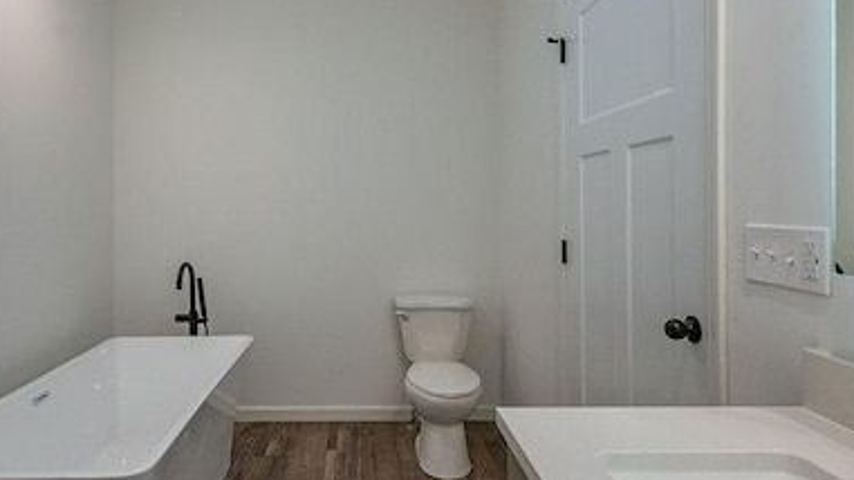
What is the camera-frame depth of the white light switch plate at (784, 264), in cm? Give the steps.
Edges: (744, 264), (835, 264)
Physical span across the view ≈ 17.4 cm
Span in pixels = 835 − 744 = 91 px
Focal length ≈ 560 px
Depth = focal length × physical span ÷ span in pixels = 560 × 17.4 ÷ 91 = 107.1 cm
